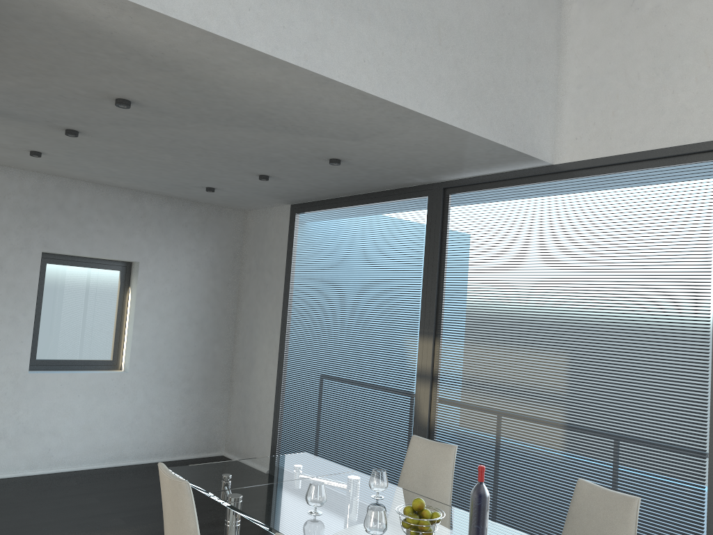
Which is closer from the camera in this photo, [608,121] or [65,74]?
[65,74]

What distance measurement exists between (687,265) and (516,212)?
118 cm

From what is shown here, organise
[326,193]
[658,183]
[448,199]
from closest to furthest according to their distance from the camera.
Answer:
1. [658,183]
2. [448,199]
3. [326,193]

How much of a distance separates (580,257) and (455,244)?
1.04 m

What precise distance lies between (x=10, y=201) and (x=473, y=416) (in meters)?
4.34

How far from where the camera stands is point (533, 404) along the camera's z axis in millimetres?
3948

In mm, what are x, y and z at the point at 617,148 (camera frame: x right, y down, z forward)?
(1564, -714, 3693)

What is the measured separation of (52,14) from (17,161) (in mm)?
3264

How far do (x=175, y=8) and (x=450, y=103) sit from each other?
1574 mm

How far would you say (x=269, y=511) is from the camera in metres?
2.75

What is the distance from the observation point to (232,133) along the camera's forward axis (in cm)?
383

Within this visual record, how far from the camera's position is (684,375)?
3.28 m

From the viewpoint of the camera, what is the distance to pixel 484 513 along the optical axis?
2.47 meters

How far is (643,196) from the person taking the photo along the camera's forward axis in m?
3.57

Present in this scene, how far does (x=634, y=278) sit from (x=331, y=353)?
9.14ft

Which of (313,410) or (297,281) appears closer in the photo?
(313,410)

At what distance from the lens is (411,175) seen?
461 cm

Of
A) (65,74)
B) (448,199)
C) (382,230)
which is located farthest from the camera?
(382,230)

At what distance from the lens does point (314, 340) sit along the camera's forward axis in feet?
19.0

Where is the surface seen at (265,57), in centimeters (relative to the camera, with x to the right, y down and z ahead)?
(-39, -89, 263)

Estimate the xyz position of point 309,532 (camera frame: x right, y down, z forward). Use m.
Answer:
(-0.19, 1.09, 2.53)

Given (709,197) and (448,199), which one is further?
(448,199)

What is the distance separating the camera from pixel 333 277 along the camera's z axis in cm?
566
